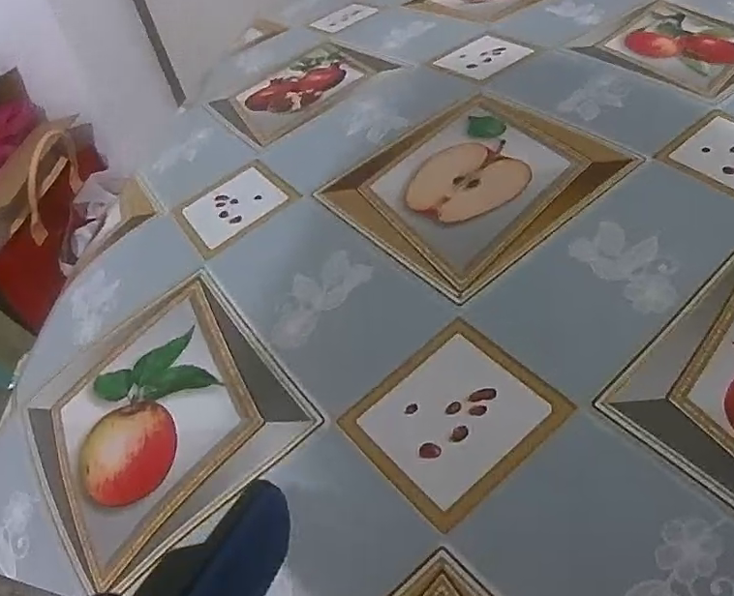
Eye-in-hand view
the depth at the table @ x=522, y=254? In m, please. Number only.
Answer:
0.264
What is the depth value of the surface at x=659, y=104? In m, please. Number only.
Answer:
0.316
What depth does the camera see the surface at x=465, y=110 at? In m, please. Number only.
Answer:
0.364
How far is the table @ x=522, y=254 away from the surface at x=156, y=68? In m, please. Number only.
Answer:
1.351
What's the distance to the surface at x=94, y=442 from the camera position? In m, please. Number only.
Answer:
0.264
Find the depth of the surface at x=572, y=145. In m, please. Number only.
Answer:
0.310
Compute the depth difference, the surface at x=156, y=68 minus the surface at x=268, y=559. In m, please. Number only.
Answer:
1.239
